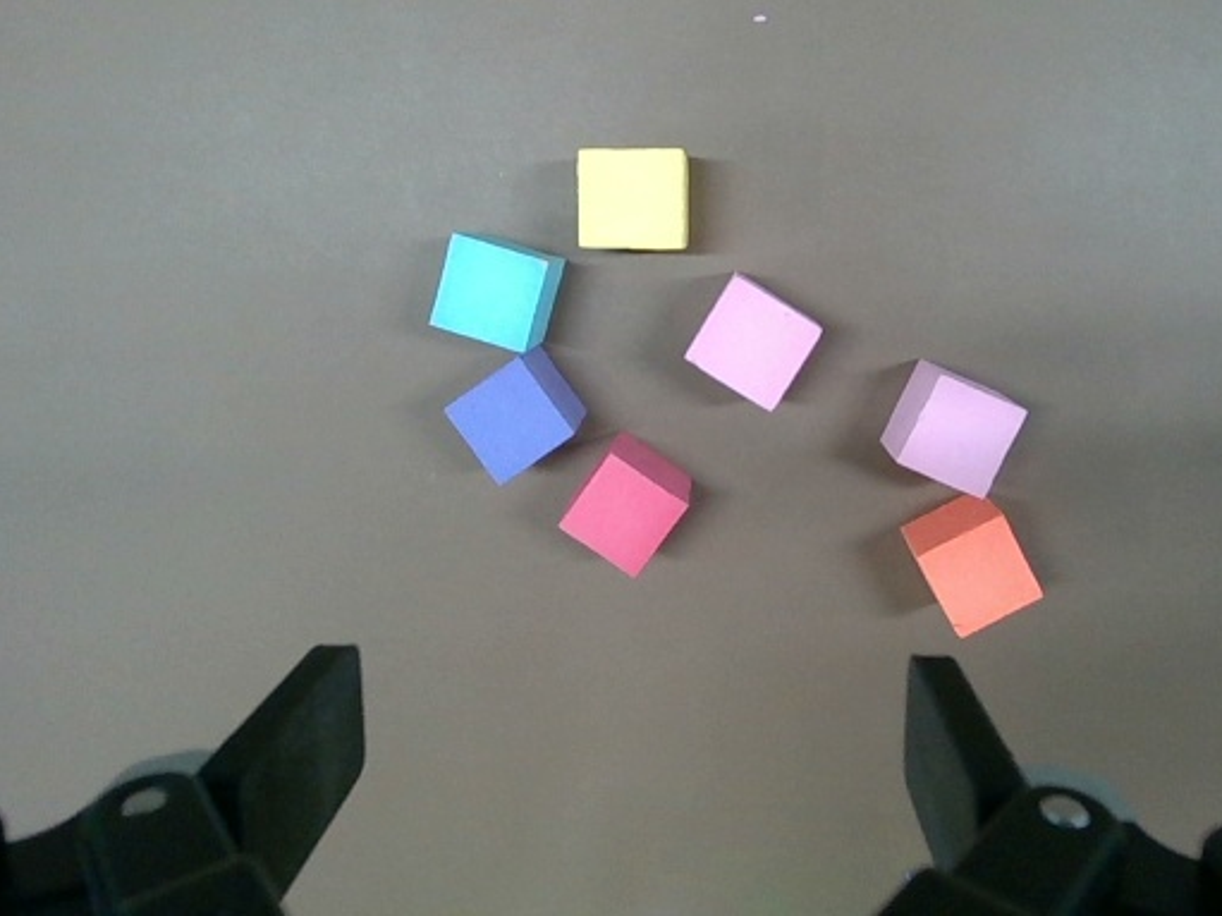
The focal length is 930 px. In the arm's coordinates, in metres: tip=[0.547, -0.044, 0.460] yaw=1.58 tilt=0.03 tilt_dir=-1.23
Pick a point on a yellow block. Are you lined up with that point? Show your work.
Yellow block: pixel (634, 187)
Where the gripper would land: (699, 376)
Gap right in the picture ≈ -0.035 m
Gap up in the picture ≈ 0.122 m
Picture right, in the arm's axes = (cos(yaw), sin(yaw)) = (cos(1.58), sin(1.58)) = (-0.009, 1.000)
Picture up, in the arm's axes = (-sin(yaw), cos(yaw)) = (-1.000, -0.009)
Move = gap right × picture right + gap up × picture up = -0.035 × (-0.009, 1.000) + 0.122 × (-1.000, -0.009) = (-0.122, -0.036) m
New position = tip + move = (0.547, -0.044) + (-0.122, -0.036) = (0.425, -0.080) m
Length of the move = √((-0.122)² + (-0.036)²) = 0.127 m
Lined up (within 0.02 m)? 0.127 ≥ 0.02, so no
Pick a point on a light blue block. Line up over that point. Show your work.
Light blue block: pixel (498, 288)
Where the gripper would land: (699, 376)
Gap right in the picture ≈ -0.119 m
Gap up in the picture ≈ 0.064 m
Picture right, in the arm's axes = (cos(yaw), sin(yaw)) = (cos(1.58), sin(1.58)) = (-0.009, 1.000)
Picture up, in the arm's axes = (-sin(yaw), cos(yaw)) = (-1.000, -0.009)
Move = gap right × picture right + gap up × picture up = -0.119 × (-0.009, 1.000) + 0.064 × (-1.000, -0.009) = (-0.063, -0.120) m
New position = tip + move = (0.547, -0.044) + (-0.063, -0.120) = (0.484, -0.164) m
Length of the move = √((-0.063)² + (-0.120)²) = 0.136 m
Lined up before moving (within 0.02 m)? 0.136 ≥ 0.02, so no
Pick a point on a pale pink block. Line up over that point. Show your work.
Pale pink block: pixel (955, 426)
Where the gripper would land: (699, 376)
Gap right in the picture ≈ 0.158 m
Gap up in the picture ≈ -0.026 m
Picture right, in the arm's axes = (cos(yaw), sin(yaw)) = (cos(1.58), sin(1.58)) = (-0.009, 1.000)
Picture up, in the arm's axes = (-sin(yaw), cos(yaw)) = (-1.000, -0.009)
Move = gap right × picture right + gap up × picture up = 0.158 × (-0.009, 1.000) + (-0.026) × (-1.000, -0.009) = (0.025, 0.158) m
New position = tip + move = (0.547, -0.044) + (0.025, 0.158) = (0.572, 0.114) m
Length of the move = √(0.025² + 0.158²) = 0.160 m
Lined up before moving (within 0.02 m)? 0.160 ≥ 0.02, so no
